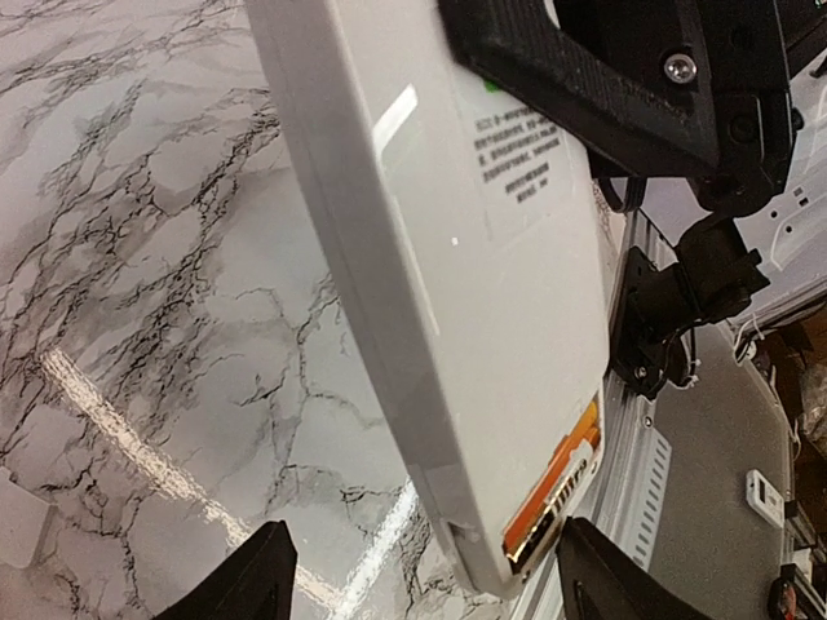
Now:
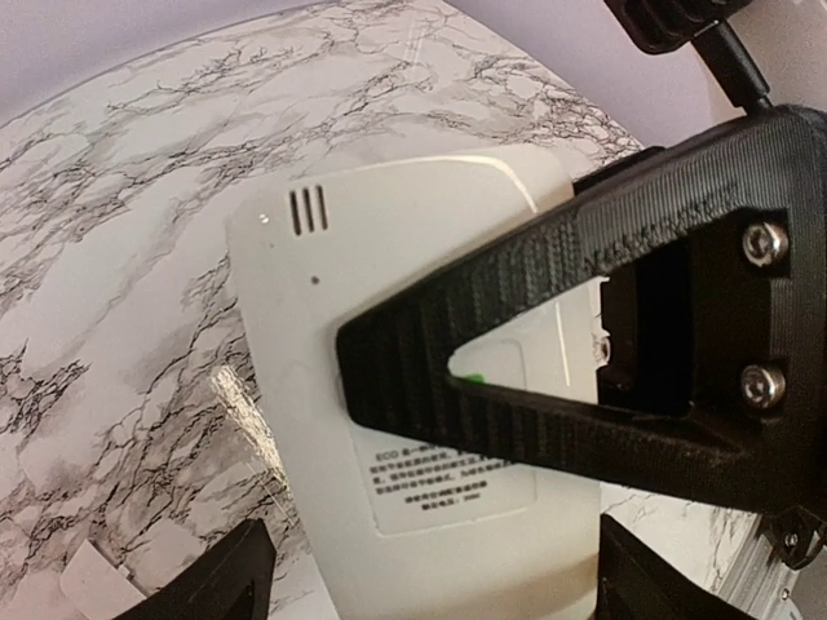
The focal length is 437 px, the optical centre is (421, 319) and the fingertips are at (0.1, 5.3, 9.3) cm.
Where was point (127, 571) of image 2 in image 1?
[8, 473]
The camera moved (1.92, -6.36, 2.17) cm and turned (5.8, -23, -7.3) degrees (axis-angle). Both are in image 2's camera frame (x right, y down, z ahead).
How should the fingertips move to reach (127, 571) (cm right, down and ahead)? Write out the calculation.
In image 1: (8, 473)
Lens distortion: too large to triangulate
Depth ~ 16.1 cm
Right of the camera ~ -14.9 cm
Down from the camera ~ 12.8 cm
From the fingertips = (right, down, depth) - fingertips = (-14.9, 12.8, 16.1) - (0.1, 5.3, 9.3) = (-15.0, 7.5, 6.8) cm
Is that point where the fingertips would close? no
